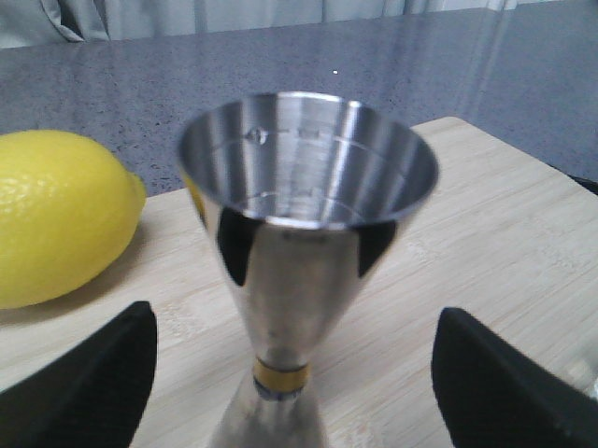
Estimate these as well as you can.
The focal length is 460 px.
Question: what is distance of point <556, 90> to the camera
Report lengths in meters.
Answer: About 0.514 meters.

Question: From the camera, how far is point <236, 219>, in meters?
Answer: About 0.069 meters.

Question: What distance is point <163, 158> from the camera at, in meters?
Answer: About 0.329 meters.

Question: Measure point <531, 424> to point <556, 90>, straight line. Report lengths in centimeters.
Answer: About 52.9 centimeters.

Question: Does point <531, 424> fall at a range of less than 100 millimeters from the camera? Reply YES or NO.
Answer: YES.

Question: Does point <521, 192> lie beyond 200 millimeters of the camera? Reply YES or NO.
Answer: YES.

